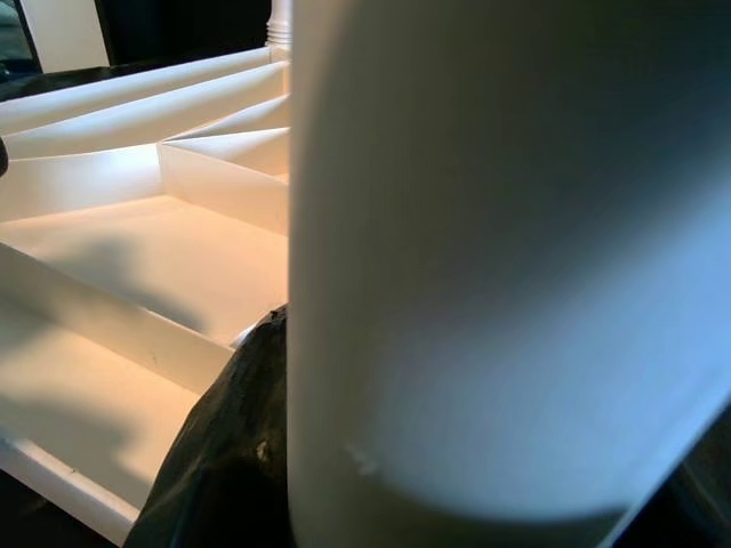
> What's the 3D distance the spot at pixel (410, 74) to the spot at pixel (615, 41), in millimeters?
about 19 millimeters
> Can you tell how far the spot at pixel (176, 444) is from the camera, in millimeters?
about 65 millimeters
> How much distance separates the camera from the spot at pixel (615, 41), in millimeters?
about 41 millimeters
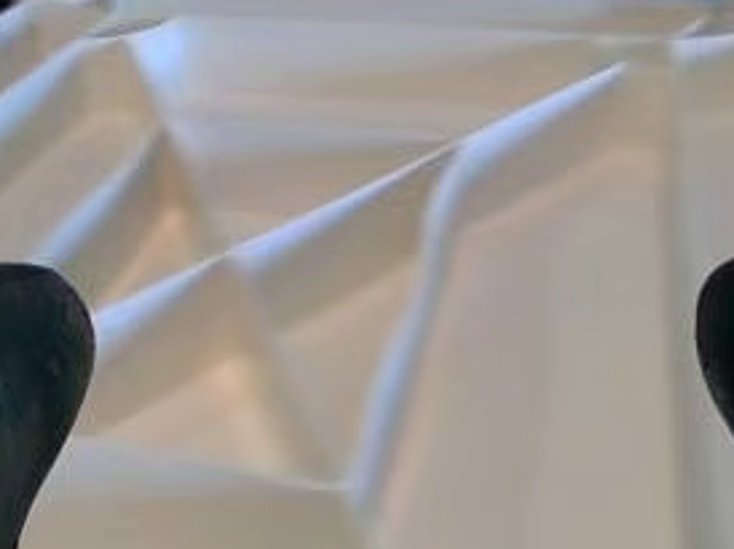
> What's the 3D distance the spot at pixel (523, 210) to the spot at pixel (373, 413), in millimeters?
about 120 millimeters
> Can you tell how far the spot at pixel (164, 22) is from the camera, in millimeters?
about 431 millimeters
> How much distance separates the camera from the spot at pixel (515, 212), in millimeters?
about 340 millimeters
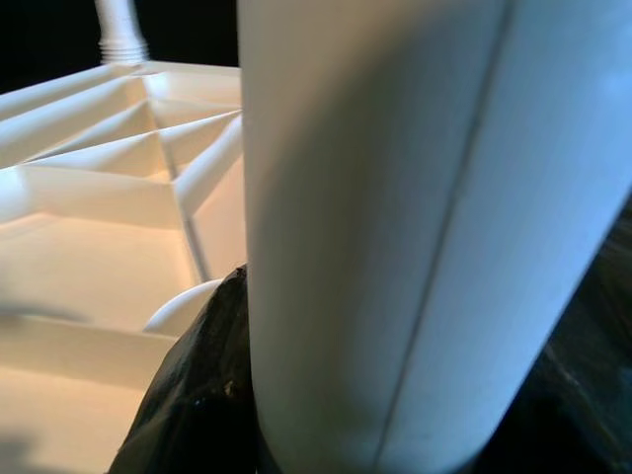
> What's the 3D distance the spot at pixel (392, 180) to the spot at pixel (358, 118), in millimeters?
about 9 millimeters
> Can you tell how far the spot at pixel (392, 180) is from the camera, in millimeters?
about 49 millimeters
> How much distance separates the camera from the spot at pixel (358, 118), in millimeters?
about 47 millimeters
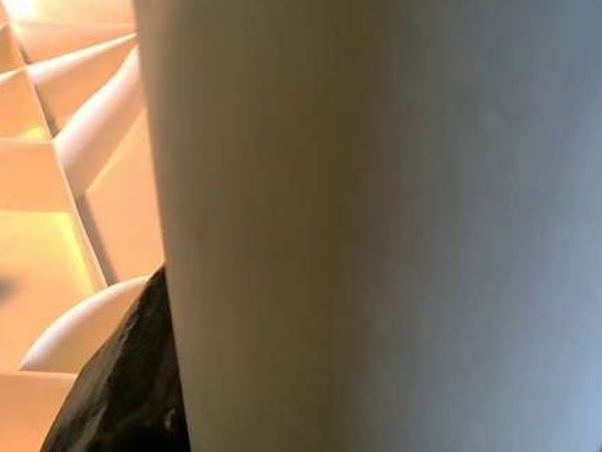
> What's the 3D distance the spot at pixel (523, 219) to the spot at pixel (130, 413), in millimeters?
about 44 millimeters
> Can you tell how far the spot at pixel (343, 242) is from the camera, in millimeters?
about 53 millimeters
> How much distance separates the camera from the spot at pixel (170, 430), in millimeters?
about 59 millimeters
